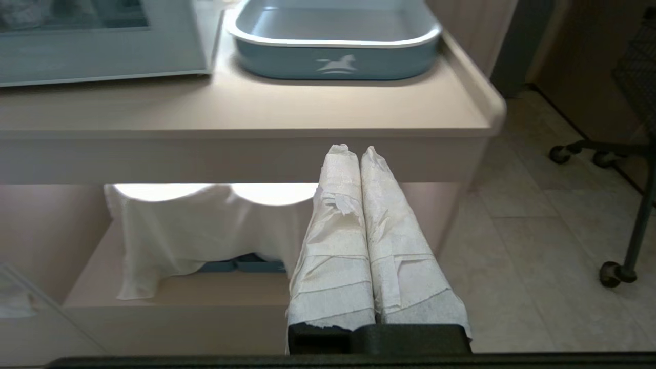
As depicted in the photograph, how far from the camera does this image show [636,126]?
59.20 inches

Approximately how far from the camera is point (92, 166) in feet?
1.511

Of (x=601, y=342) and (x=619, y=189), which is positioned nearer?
(x=601, y=342)

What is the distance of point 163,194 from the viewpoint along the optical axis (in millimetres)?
678

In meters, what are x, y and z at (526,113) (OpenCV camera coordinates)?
(1.105, -0.420, 1.877)

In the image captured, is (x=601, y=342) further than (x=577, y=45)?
No

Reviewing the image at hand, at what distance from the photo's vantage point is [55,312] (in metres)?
0.766

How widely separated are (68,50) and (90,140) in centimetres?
13.2

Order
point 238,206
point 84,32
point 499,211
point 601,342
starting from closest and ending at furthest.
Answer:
1. point 84,32
2. point 238,206
3. point 601,342
4. point 499,211

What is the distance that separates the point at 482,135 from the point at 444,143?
47 millimetres

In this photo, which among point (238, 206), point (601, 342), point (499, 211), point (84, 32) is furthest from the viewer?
point (499, 211)

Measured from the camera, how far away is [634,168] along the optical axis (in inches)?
60.83

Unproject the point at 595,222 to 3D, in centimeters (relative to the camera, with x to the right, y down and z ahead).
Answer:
(111.5, 14.7, 140.1)

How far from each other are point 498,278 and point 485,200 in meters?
0.369

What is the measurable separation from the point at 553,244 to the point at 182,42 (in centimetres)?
145.9

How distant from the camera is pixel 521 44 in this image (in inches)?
74.12

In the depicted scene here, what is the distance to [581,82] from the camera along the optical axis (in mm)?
1763

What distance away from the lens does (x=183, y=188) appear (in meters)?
0.684

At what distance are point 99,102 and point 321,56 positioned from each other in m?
0.316

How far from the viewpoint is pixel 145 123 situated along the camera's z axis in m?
0.427

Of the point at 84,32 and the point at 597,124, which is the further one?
the point at 597,124

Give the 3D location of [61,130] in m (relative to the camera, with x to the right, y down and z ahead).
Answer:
(-0.335, -0.071, 0.415)

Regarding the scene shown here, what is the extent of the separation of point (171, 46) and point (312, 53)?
19.6cm
